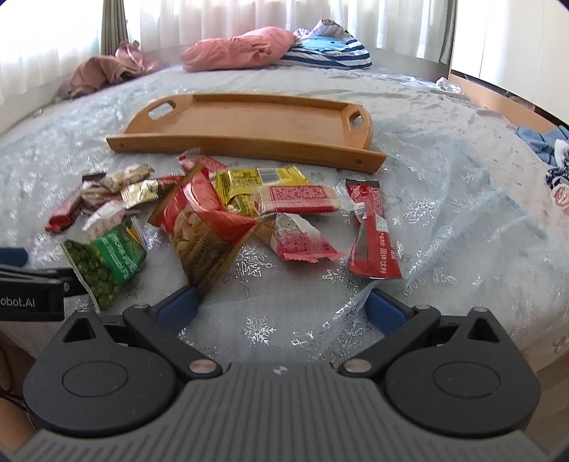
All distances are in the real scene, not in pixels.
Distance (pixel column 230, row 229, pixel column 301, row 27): 1726 mm
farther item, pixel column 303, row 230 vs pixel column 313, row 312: pixel column 303, row 230
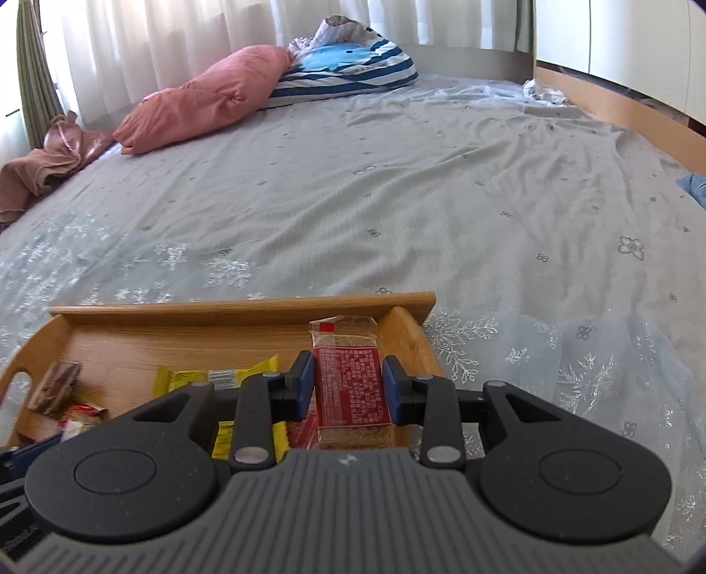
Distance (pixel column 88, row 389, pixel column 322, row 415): 209 mm
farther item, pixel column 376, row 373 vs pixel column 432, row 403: pixel column 376, row 373
